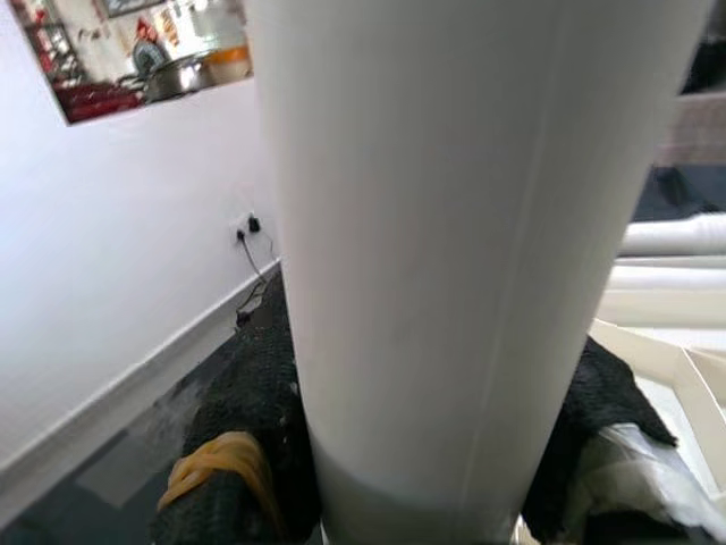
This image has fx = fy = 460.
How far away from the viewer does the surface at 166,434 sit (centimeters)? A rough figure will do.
Maybe 39 cm.
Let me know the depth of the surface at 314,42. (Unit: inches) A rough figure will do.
It's 2 in away.
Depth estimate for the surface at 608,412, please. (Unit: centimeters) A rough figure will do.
Somewhere near 6 cm.
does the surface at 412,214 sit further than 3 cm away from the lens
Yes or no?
yes
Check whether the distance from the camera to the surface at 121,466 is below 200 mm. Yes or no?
no
